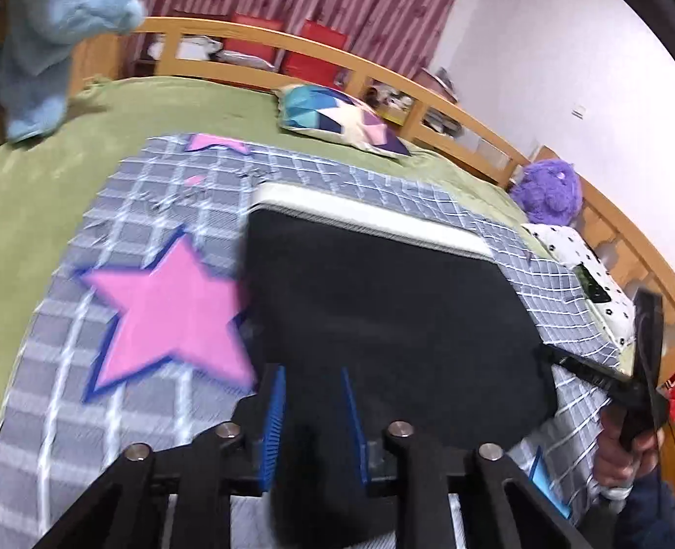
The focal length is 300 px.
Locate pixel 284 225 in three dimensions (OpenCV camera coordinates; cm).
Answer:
(-4.3, -4.1, 24.3)

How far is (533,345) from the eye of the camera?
11.24 inches

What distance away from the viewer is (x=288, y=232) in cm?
23.9

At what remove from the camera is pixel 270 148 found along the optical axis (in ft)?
1.617

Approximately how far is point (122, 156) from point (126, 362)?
0.345 metres

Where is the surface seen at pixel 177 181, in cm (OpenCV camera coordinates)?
(-18.3, -11.2, 30.3)

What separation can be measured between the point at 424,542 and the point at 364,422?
0.047 m

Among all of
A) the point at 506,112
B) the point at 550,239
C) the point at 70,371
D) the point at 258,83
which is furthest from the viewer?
the point at 506,112

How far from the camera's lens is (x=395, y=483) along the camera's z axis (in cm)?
6.3

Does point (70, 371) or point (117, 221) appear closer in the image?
point (70, 371)

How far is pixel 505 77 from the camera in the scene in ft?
5.153

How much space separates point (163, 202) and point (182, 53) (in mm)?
1646

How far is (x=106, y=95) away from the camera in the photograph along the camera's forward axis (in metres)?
0.524

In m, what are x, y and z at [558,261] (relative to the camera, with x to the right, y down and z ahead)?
(0.864, -0.067, 0.938)

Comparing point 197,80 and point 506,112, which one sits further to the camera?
point 506,112

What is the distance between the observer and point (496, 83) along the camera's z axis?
1651 millimetres

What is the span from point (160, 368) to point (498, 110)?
7.550 ft

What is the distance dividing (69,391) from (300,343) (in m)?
0.151

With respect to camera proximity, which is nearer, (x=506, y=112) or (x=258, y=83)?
(x=258, y=83)

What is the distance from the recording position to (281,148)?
0.512 m

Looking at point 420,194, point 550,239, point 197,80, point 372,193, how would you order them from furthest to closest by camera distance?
point 550,239 > point 197,80 > point 420,194 > point 372,193

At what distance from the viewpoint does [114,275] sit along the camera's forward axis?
0.191m

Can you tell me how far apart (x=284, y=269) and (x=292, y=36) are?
934 millimetres
